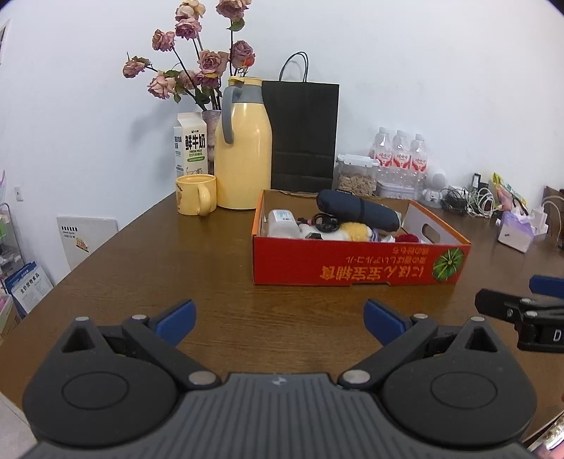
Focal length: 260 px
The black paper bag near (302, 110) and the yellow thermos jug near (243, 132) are 20.5 centimetres apart.
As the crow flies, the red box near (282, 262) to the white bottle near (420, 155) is 66.4 centimetres.
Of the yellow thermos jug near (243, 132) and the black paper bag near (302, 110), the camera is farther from the black paper bag.
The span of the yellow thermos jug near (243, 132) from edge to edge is 13.2 centimetres.
